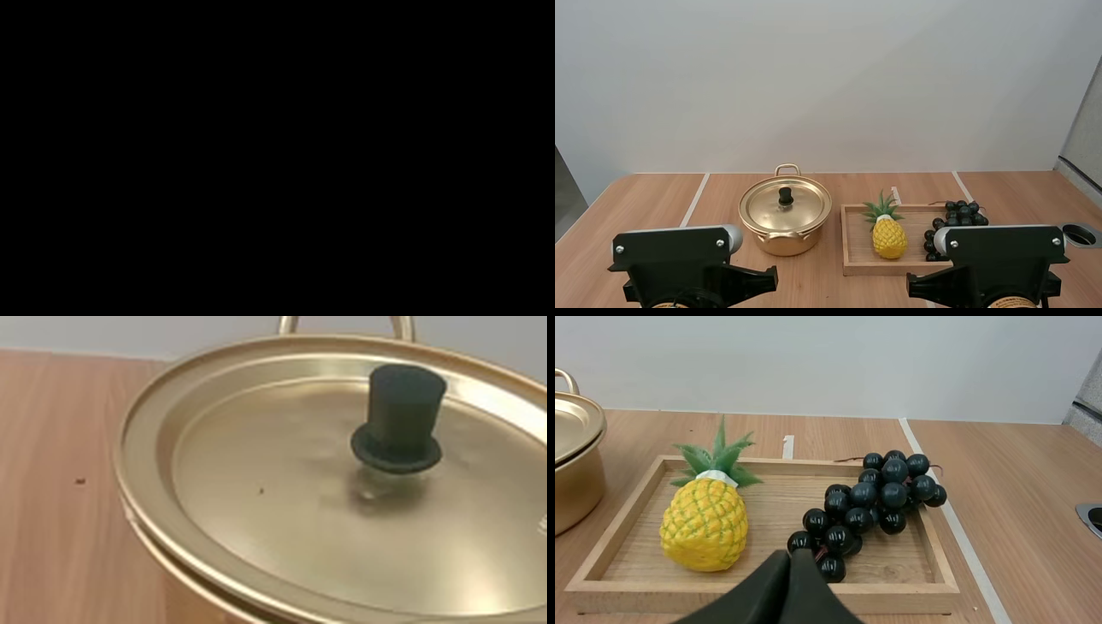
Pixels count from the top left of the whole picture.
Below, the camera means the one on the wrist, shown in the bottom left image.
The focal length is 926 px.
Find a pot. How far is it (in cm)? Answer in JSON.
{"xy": [396, 551], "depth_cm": 25.4}
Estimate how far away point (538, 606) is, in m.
0.243
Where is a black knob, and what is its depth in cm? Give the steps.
Pixel: (401, 416)
Endpoints: (392, 473), (404, 365)
Size in the image = √((404 − 392)² + (473 − 365)²) = 109 px
True size ≈ 3.3 cm
Distance = focal length × true size ÷ size in the image = 926 × 3.3 ÷ 109 = 28.0 cm
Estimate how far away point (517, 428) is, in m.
0.326
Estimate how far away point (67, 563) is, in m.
0.347
